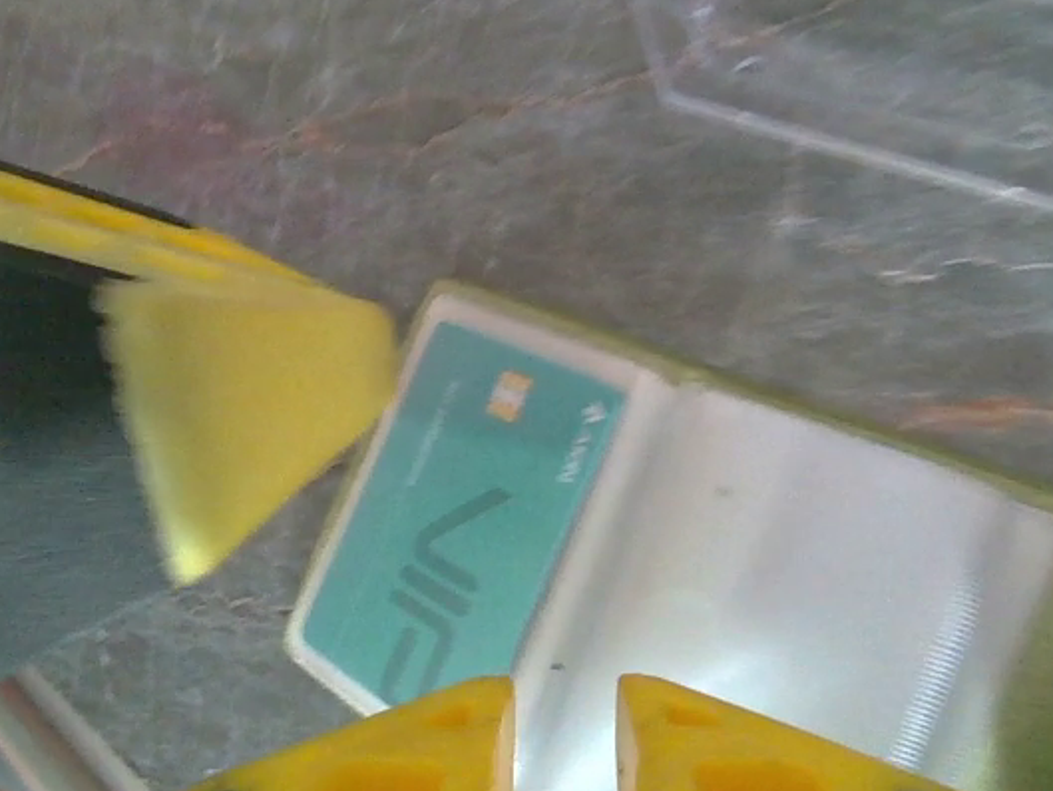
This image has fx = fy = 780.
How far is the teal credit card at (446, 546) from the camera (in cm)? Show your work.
Actual span ≈ 8.6 cm
Opposite edges: (380, 697), (532, 355)
Apparent span = √((532 - 380)² + (697 - 355)²) = 374 px
Depth = focal length × actual span / apparent span = 780 × 8.6 / 374 = 17.9 cm
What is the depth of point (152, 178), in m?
0.263
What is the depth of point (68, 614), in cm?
8.6
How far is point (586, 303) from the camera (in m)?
0.187
